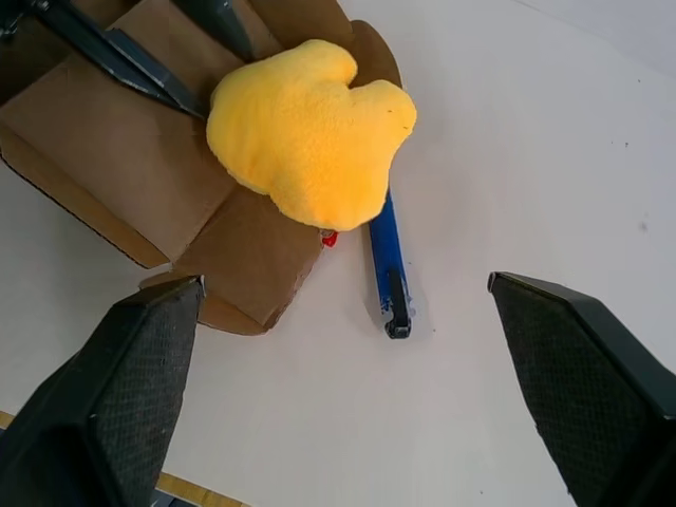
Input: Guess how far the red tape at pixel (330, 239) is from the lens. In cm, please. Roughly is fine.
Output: 22 centimetres
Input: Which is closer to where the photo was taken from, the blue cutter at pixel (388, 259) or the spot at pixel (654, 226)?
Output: the blue cutter at pixel (388, 259)
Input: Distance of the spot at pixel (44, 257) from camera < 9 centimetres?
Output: no
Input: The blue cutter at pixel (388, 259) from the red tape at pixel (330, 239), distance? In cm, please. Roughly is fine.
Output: 3 centimetres
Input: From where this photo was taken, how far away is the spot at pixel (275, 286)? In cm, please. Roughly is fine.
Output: 19 centimetres
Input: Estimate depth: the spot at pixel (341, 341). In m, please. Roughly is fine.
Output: 0.21 metres
